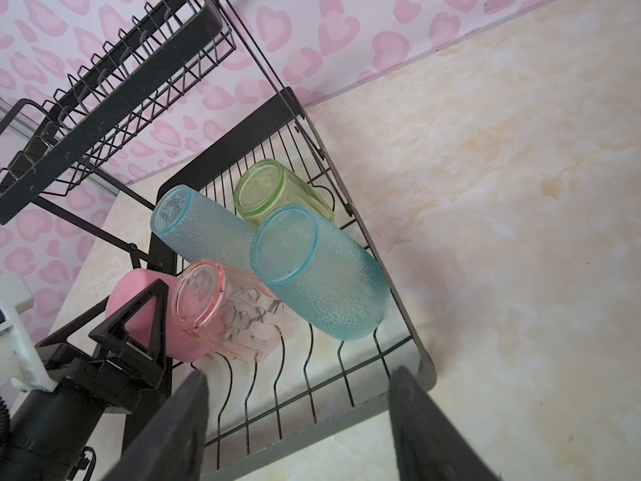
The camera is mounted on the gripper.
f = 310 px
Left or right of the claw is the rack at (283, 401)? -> left
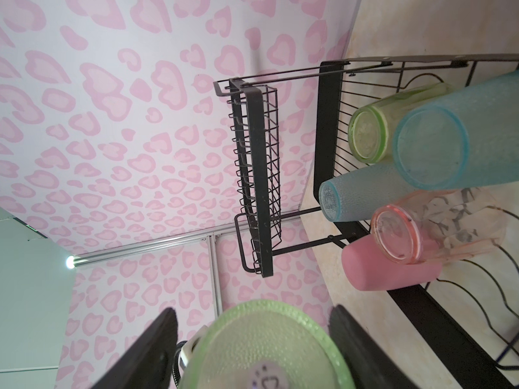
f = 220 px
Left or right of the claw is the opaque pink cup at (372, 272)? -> right
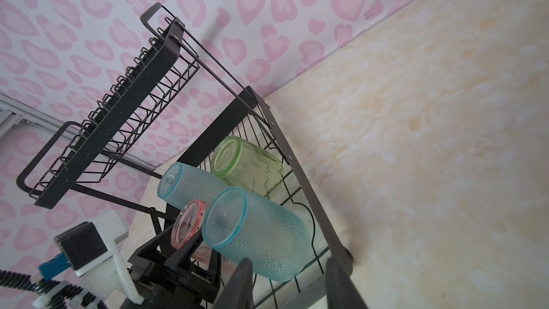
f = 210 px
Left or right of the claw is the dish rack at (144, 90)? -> left
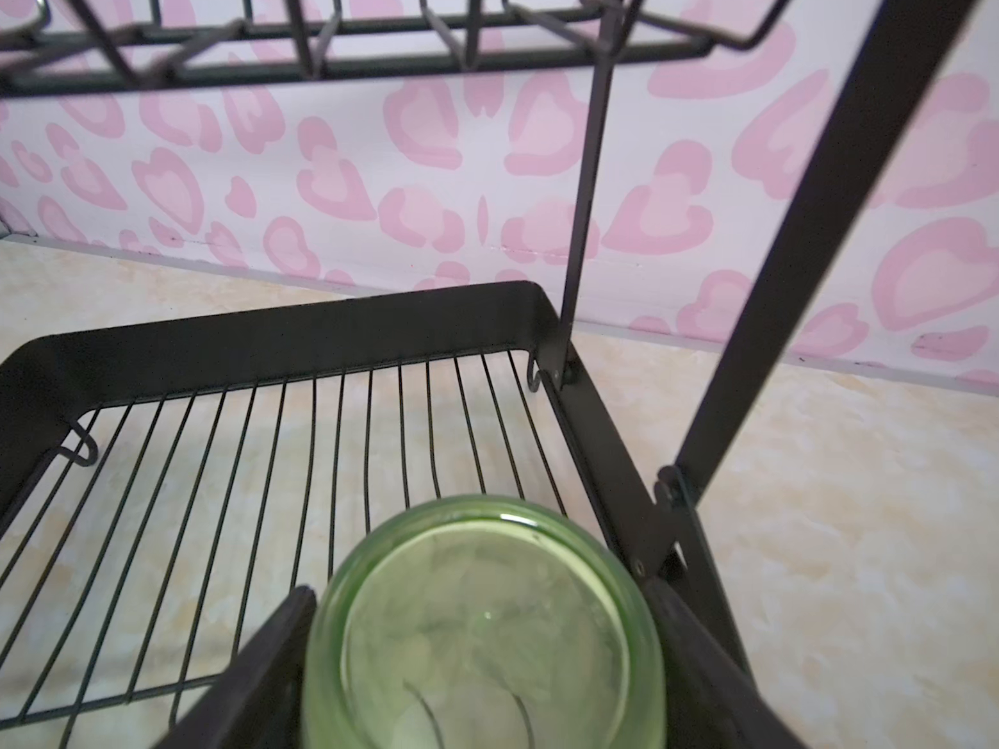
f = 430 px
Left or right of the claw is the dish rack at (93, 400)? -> left
